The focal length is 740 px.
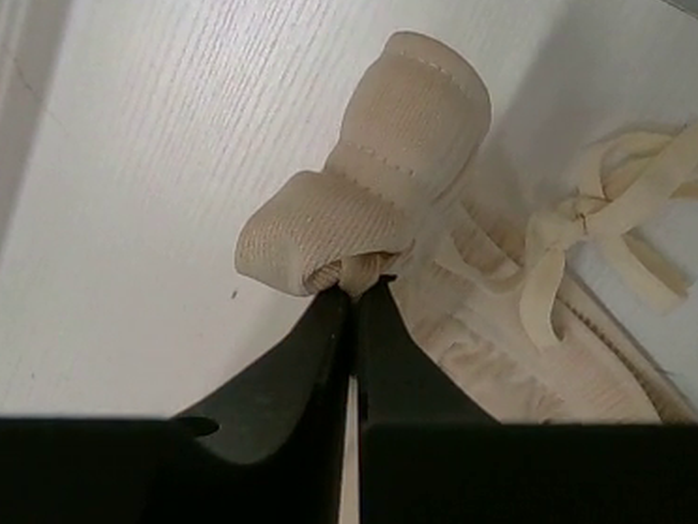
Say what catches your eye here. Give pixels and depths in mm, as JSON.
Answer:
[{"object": "ribbed waistband", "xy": [372, 190], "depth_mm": 138}, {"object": "drawstring", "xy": [614, 209], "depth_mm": 287}]

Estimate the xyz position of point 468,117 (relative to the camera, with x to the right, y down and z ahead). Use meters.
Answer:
(0.024, -0.029, 0.142)

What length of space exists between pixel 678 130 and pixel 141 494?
0.280 m

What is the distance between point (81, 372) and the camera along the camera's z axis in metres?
0.368

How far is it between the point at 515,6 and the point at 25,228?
0.237 meters

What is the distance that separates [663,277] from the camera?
0.970ft

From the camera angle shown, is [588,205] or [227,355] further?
[227,355]

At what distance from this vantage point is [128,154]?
1.042ft

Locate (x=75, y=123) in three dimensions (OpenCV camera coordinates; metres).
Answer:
(-0.116, -0.060, 0.316)

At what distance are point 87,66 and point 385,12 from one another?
127 millimetres

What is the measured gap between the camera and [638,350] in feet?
1.019

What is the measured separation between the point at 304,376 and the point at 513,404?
0.252 metres

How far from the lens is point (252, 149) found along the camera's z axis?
0.306m

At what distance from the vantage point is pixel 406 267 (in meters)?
0.144

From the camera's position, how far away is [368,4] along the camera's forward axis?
10.79 inches

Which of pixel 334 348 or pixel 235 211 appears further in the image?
pixel 235 211

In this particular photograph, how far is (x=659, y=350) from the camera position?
30.8cm
